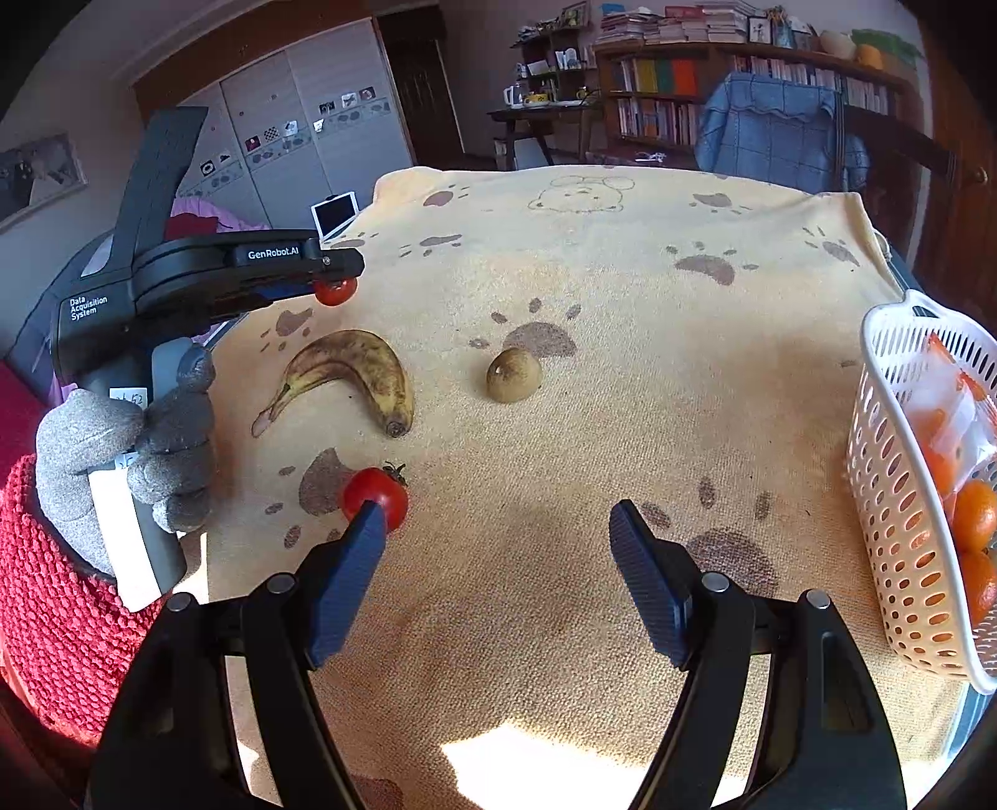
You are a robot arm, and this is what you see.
Input: Quick one: tapping the small brown fruit at (x=513, y=376) to move it nearer the spotted banana. right or left side, as seen in the image?
A: left
B: right
Output: B
Input: Splitting the picture with one vertical line so the spotted banana and the small brown fruit at (x=513, y=376) land on different sides, which side gets the spotted banana: right or left?
A: left
B: right
Output: A
